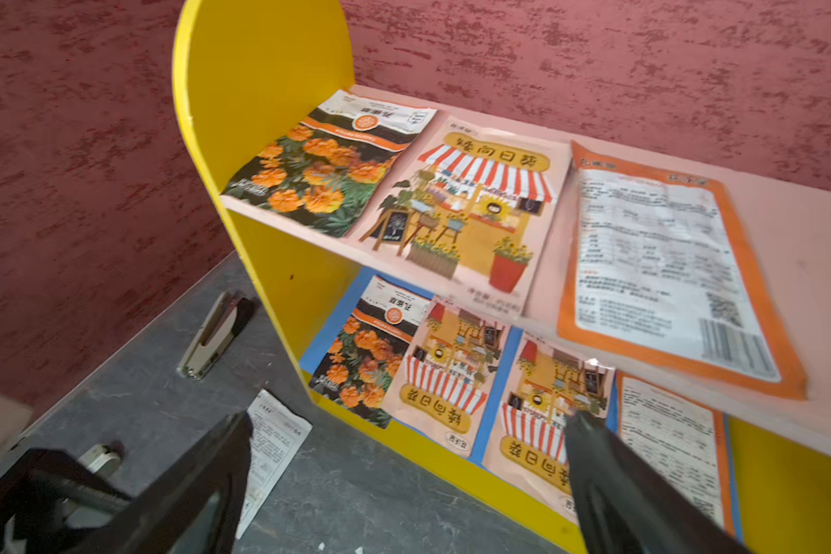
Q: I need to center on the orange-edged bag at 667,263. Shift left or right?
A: Hmm, right.
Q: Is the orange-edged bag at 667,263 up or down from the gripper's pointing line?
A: Move the gripper down.
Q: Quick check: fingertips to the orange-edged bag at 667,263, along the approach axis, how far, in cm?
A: It's 12.2cm.
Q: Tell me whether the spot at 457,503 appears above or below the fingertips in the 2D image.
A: The spot at 457,503 appears below the fingertips in the 2D image.
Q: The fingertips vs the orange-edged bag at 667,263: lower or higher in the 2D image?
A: The fingertips are lower in the 2D image.
